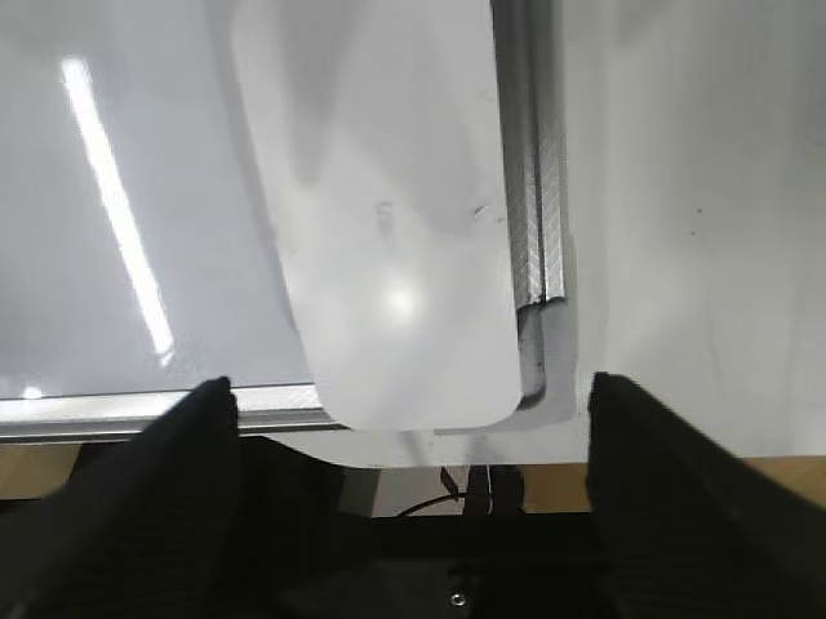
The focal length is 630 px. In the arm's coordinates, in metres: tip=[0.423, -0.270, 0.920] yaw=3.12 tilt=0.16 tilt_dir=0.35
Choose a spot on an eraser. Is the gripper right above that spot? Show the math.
Eraser: pixel (389, 219)
Spot straight below the gripper: (436, 281)
Error right in the picture ≈ -0.013 m
Error up in the picture ≈ 0.017 m
Picture right, in the arm's axes = (cos(yaw), sin(yaw)) = (cos(3.12), sin(3.12)) = (-1.000, 0.022)
Picture up, in the arm's axes = (-sin(yaw), cos(yaw)) = (-0.022, -1.000)
Move = error right * picture right + error up * picture up = -0.013 * (-1.000, 0.022) + 0.017 * (-0.022, -1.000) = (0.013, -0.017) m
Goal = tip + move = (0.423, -0.270) + (0.013, -0.017) = (0.436, -0.287) m
Length of the move = sqrt(0.013^2 + (-0.017)^2) = 0.021 m
Lined up (within 0.02 m)? 0.021 >= 0.02, so no
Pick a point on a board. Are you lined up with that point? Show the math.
Board: pixel (130, 194)
Spot straight below the gripper: (436, 281)
Error right in the picture ≈ -0.101 m
Error up in the picture ≈ 0.010 m
Picture right, in the arm's axes = (cos(yaw), sin(yaw)) = (cos(3.12), sin(3.12)) = (-1.000, 0.022)
Picture up, in the arm's axes = (-sin(yaw), cos(yaw)) = (-0.022, -1.000)
Move = error right * picture right + error up * picture up = -0.101 * (-1.000, 0.022) + 0.010 * (-0.022, -1.000) = (0.101, -0.012) m
Goal = tip + move = (0.423, -0.270) + (0.101, -0.012) = (0.524, -0.282) m
Length of the move = sqrt(0.101^2 + (-0.012)^2) = 0.102 m
Lined up (within 0.02 m)? 0.102 >= 0.02, so no
